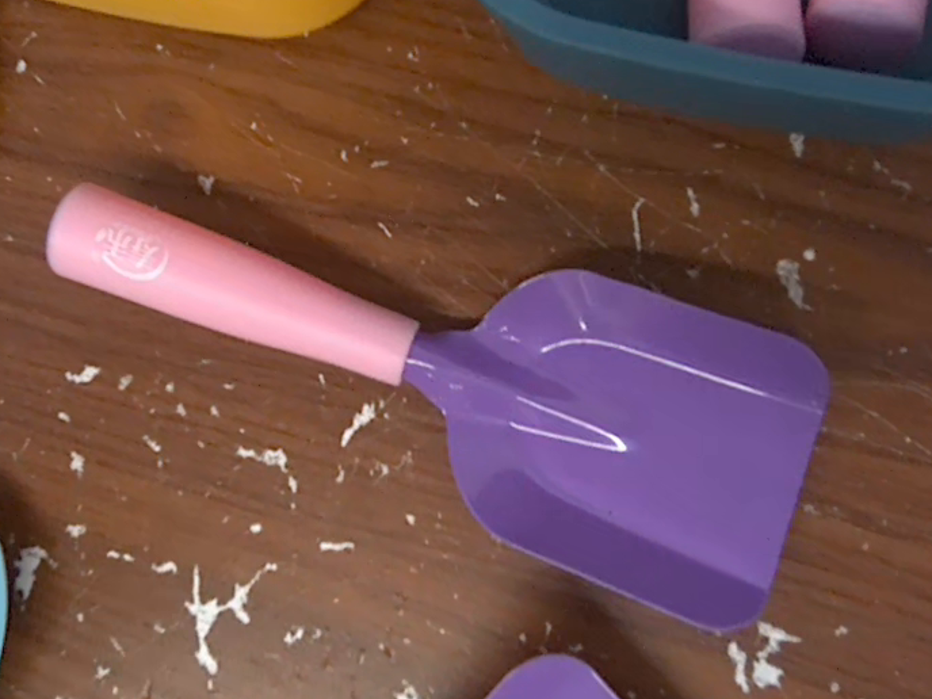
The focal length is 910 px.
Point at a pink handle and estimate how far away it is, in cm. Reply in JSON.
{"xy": [121, 245], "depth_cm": 24.8}
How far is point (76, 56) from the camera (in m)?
0.292
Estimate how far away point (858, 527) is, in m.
0.233
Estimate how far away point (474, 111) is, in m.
0.265
